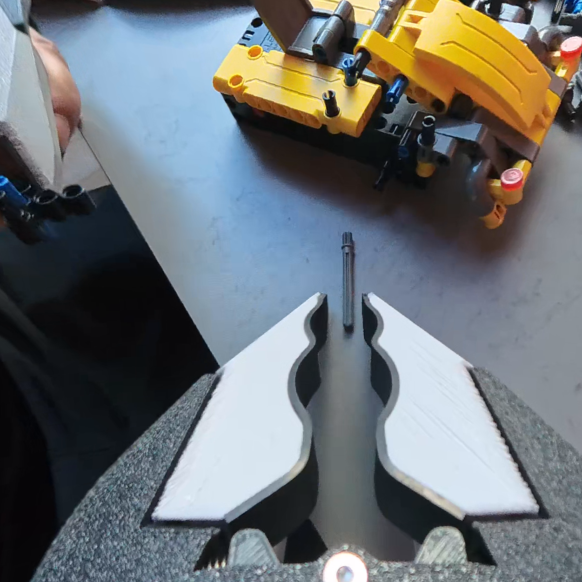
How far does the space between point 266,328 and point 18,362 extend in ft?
0.68

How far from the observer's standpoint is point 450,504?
5.7 cm

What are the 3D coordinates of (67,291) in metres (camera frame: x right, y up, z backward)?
(-0.162, -0.005, -0.313)

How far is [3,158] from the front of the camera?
0.510 feet

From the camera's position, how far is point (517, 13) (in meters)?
0.15

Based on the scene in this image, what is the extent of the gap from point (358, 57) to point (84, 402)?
10.30 inches

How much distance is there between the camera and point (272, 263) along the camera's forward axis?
175 mm

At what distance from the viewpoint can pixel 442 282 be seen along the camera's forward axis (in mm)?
150

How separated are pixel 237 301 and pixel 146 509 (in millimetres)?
111

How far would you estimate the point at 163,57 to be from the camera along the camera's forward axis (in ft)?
0.83

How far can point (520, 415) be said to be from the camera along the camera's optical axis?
7.3 centimetres

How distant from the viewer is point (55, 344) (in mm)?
293

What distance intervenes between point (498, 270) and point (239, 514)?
0.14 m

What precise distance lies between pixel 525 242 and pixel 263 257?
114mm

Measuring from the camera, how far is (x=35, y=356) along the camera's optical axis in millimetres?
284

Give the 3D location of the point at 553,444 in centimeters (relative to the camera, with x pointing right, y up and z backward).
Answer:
(5.4, -3.1, -6.6)

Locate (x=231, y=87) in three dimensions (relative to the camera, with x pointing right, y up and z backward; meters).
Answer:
(-0.022, 0.085, -0.180)

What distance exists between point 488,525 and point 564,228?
0.14 meters
